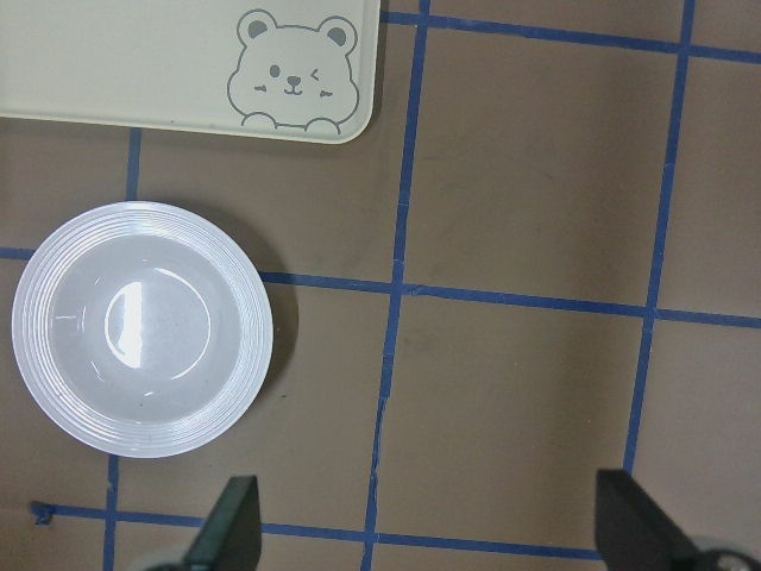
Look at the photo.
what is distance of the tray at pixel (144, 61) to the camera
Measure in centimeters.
48.5
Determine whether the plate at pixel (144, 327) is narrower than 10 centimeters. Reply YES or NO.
NO
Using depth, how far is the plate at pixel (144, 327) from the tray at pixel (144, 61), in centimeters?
23.6
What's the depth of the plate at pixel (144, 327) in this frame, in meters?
0.503
